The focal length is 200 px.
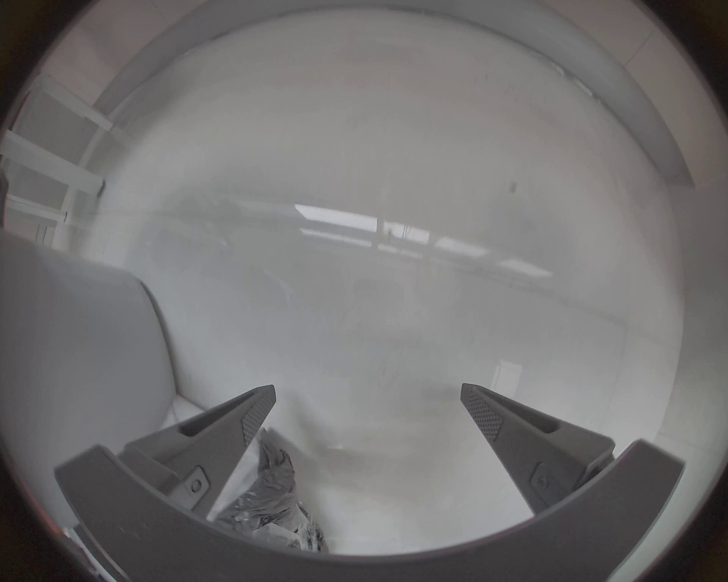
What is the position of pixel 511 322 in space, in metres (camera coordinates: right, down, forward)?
(0.094, 0.020, 0.106)

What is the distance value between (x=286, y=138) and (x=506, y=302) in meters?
0.190

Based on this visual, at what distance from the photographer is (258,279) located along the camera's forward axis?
11.4 centimetres

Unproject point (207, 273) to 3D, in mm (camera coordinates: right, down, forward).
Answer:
(-111, -13, 116)

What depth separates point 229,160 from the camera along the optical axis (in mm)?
118

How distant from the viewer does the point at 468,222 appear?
0.109 meters

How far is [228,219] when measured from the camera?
115 millimetres

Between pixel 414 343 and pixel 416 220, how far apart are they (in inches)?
2.82

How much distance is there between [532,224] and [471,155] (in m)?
0.065

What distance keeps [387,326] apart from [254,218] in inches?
4.28

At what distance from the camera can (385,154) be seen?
0.113m

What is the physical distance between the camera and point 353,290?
111 mm

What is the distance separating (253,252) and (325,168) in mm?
71

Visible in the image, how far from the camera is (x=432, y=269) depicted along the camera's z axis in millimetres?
109

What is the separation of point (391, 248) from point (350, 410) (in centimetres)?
10.3

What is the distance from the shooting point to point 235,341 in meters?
0.115

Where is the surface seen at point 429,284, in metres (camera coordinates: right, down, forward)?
(0.038, -0.004, 0.109)

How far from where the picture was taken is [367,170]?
0.113m
